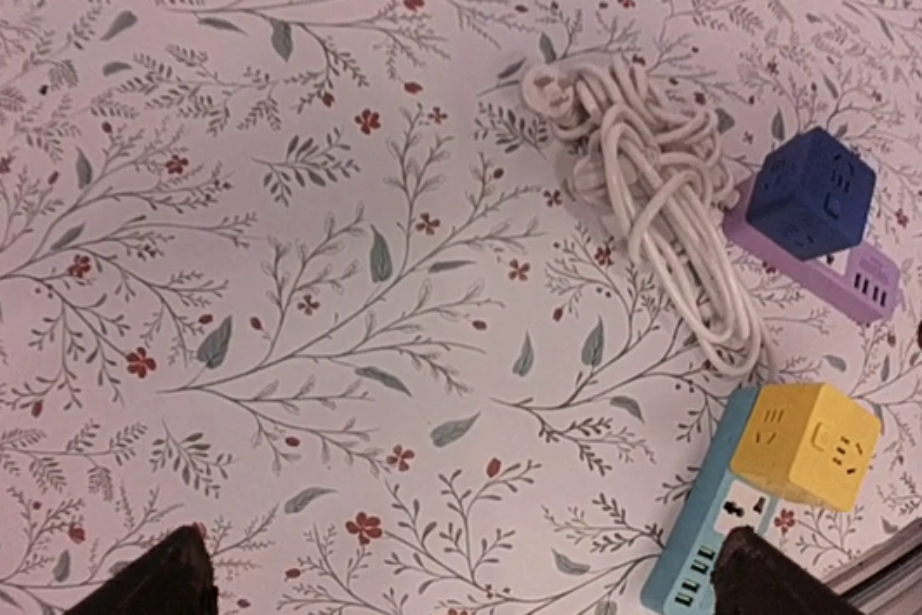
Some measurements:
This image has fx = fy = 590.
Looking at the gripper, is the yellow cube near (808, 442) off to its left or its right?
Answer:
right
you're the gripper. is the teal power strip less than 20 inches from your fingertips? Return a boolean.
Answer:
True
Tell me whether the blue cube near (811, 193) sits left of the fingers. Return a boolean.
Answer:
False
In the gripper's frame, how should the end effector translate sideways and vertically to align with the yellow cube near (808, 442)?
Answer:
Right by 7.2 inches; down by 4.4 inches
